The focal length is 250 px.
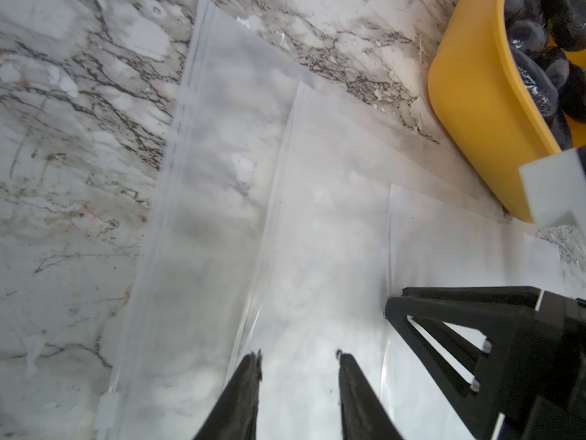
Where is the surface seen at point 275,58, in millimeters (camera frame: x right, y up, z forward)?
(-12, 105, 173)

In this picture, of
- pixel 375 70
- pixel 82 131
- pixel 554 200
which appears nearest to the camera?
pixel 554 200

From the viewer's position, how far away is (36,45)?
11.6 centimetres

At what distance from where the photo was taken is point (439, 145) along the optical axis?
24.8 cm

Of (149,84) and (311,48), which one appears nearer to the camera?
(149,84)

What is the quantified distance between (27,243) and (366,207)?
192 mm

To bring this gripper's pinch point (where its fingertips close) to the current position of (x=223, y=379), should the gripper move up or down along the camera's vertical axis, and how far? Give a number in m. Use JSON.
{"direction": "down", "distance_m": 0.028}

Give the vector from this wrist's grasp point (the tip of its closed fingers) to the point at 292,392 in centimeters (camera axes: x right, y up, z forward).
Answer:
(-0.1, -4.5, 5.3)

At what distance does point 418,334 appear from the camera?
0.159m

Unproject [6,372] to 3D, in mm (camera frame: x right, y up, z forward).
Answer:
(-114, -56, 97)

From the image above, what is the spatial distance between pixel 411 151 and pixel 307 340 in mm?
179

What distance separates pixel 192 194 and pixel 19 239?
7.1cm

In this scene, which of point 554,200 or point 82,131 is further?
point 82,131

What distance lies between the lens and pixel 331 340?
0.163 metres

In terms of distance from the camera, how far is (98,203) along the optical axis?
0.118 meters

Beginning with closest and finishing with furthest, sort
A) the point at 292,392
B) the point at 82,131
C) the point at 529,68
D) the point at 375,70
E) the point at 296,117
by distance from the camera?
the point at 82,131
the point at 292,392
the point at 296,117
the point at 375,70
the point at 529,68

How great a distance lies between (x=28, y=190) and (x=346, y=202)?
17.3 cm

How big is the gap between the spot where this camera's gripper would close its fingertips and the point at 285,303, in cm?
5.8

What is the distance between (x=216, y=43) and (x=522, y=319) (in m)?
0.213

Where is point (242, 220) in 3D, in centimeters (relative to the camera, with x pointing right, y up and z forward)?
(-3.0, 0.0, 14.7)

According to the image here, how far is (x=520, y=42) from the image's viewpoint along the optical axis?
27.7 cm

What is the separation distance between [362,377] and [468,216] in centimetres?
24.3

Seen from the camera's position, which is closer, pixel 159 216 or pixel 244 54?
pixel 159 216

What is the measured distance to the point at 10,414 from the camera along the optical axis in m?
0.096

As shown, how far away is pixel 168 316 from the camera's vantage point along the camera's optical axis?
12.4cm

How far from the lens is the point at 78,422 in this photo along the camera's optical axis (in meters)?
0.104

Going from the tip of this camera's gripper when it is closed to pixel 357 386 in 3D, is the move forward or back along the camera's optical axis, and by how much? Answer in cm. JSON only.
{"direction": "back", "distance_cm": 1.9}
